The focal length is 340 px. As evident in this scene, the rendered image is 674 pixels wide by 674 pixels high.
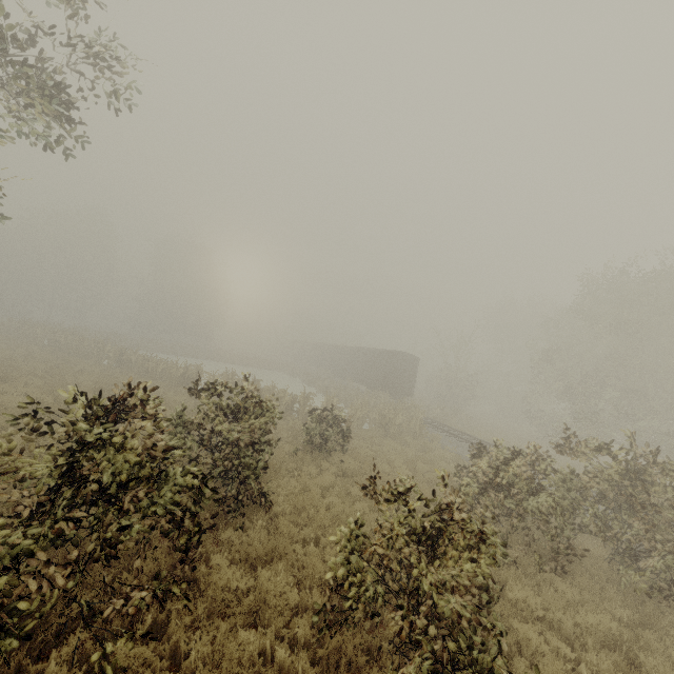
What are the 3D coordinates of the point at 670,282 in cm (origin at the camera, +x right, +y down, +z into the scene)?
(1926, -313, 1947)

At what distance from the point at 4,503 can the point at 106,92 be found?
7502mm

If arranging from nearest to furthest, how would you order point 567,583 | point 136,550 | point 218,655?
1. point 218,655
2. point 136,550
3. point 567,583

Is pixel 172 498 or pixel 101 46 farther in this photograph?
pixel 101 46

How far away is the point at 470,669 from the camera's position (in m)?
3.58

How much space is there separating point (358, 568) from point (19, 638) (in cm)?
401

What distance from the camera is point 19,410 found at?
10.7 m

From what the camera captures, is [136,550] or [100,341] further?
[100,341]

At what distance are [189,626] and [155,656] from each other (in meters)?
0.48

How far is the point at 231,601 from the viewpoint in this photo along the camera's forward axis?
4.91 meters

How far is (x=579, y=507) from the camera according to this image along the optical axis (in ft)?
27.9

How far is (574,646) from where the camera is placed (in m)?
5.53

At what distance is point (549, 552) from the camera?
807 centimetres

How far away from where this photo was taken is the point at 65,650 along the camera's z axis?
3740mm

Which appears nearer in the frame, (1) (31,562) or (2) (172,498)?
(1) (31,562)

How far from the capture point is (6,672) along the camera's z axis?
3584 millimetres

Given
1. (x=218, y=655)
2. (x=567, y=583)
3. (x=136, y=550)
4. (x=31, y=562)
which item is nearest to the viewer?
(x=31, y=562)

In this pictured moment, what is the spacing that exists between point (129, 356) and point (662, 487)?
27852mm

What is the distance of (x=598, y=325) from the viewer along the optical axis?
2117 centimetres
